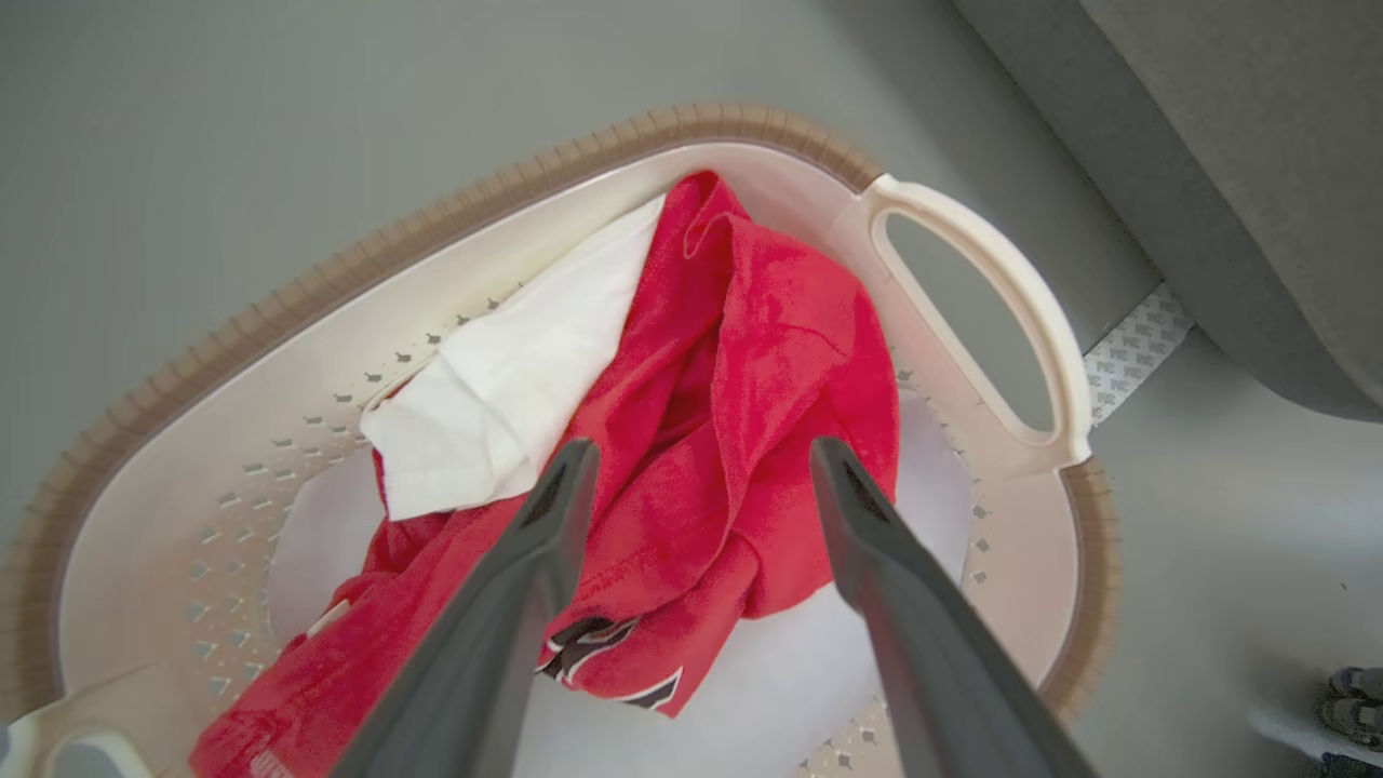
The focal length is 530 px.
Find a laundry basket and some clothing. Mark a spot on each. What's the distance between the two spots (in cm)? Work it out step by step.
Laundry basket: at (136, 635), depth ~ 15.4 cm
Clothing: at (462, 430), depth ~ 19.2 cm
Difference across the image ~ 11.0 cm
Depth difference = 19.2 - 15.4 = 3.8 cm
Distance = sqrt(difference across the image**2 + depth difference**2) = sqrt(11.0**2 + 3.8**2) = 11.6 cm
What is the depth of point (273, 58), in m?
0.324
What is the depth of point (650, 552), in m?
0.178
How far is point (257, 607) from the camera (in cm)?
20.2
